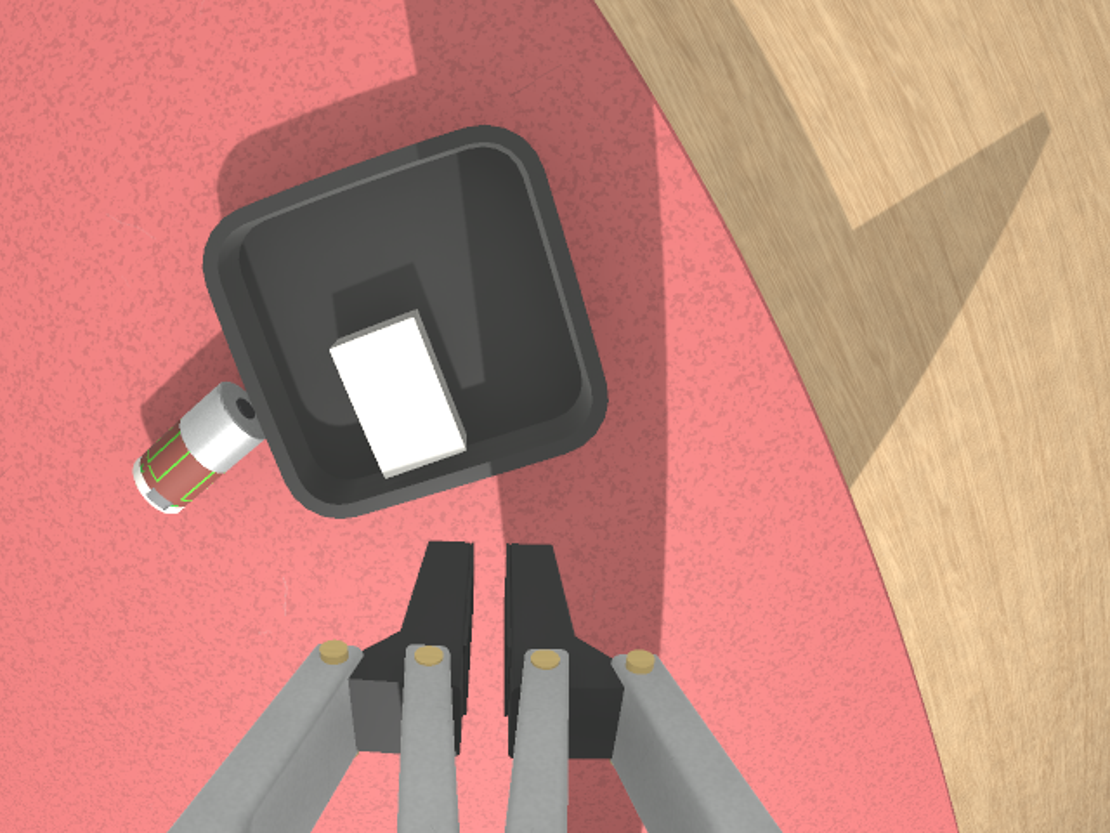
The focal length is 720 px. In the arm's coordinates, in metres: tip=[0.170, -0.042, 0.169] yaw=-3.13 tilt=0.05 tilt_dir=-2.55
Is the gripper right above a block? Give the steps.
Block: at (399, 394)
Where the gripper would land: (480, 411)
Gap right in the picture ≈ -0.028 m
Gap up in the picture ≈ 0.010 m
Picture right, in the arm's axes = (cos(yaw), sin(yaw)) = (cos(-3.13), sin(-3.13)) = (-1.000, -0.012)
Picture up, in the arm's axes = (-sin(yaw), cos(yaw)) = (0.012, -1.000)
Move = gap right × picture right + gap up × picture up = -0.028 × (-1.000, -0.012) + 0.010 × (0.012, -1.000) = (0.028, -0.010) m
Target = tip + move = (0.170, -0.042) + (0.028, -0.010) = (0.198, -0.052) m
Distance to move = √(0.028² + (-0.010)²) = 0.030 m
Lined up (within 0.02 m)? 0.030 ≥ 0.02, so no
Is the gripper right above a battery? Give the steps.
Battery: at (198, 448)
Where the gripper would land: (480, 411)
Gap right in the picture ≈ -0.100 m
Gap up in the picture ≈ -0.008 m
Picture right, in the arm's axes = (cos(yaw), sin(yaw)) = (cos(-3.13), sin(-3.13)) = (-1.000, -0.012)
Picture up, in the arm's axes = (-sin(yaw), cos(yaw)) = (0.012, -1.000)
Move = gap right × picture right + gap up × picture up = -0.100 × (-1.000, -0.012) + (-0.008) × (0.012, -1.000) = (0.100, 0.009) m
Target = tip + move = (0.170, -0.042) + (0.100, 0.009) = (0.270, -0.033) m
Distance to move = √(0.100² + 0.009²) = 0.100 m
Lined up (within 0.02 m)? 0.100 ≥ 0.02, so no
